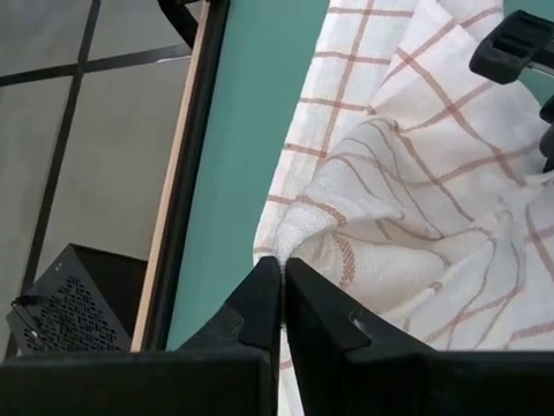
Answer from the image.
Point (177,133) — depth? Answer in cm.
45.1 centimeters.

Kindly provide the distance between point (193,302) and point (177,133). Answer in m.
0.203 meters.

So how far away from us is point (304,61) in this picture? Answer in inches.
16.9 inches.

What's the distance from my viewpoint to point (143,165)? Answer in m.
1.666 meters.

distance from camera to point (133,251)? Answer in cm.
155.7 centimeters.

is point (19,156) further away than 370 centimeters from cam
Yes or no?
No.

